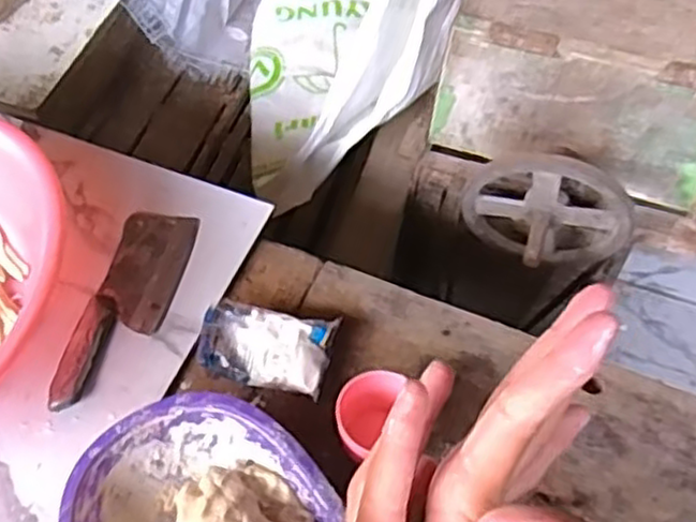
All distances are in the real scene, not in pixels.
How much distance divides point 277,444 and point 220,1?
1153 millimetres

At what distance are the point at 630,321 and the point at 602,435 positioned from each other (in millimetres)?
1089

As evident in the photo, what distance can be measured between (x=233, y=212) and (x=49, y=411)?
0.952 ft

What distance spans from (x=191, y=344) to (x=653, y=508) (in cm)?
43.0

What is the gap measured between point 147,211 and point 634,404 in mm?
527

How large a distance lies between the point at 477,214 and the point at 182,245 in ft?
1.400

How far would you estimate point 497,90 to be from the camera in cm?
100.2

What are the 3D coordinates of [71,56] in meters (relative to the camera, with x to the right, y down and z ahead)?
(-0.505, -0.370, 1.283)

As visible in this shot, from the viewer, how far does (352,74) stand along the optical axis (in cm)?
111.0

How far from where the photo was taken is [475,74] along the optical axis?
0.998 meters

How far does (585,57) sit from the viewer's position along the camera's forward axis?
0.925 m

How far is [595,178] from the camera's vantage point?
0.951 m

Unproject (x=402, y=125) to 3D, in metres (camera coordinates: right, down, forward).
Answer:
(0.071, -0.204, 1.158)

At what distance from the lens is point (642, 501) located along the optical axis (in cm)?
68.9

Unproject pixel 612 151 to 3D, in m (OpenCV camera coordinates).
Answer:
(0.322, -0.139, 1.021)

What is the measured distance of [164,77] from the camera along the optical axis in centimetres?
147.2

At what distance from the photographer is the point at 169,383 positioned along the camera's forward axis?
0.712 meters

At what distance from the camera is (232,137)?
141.4 centimetres
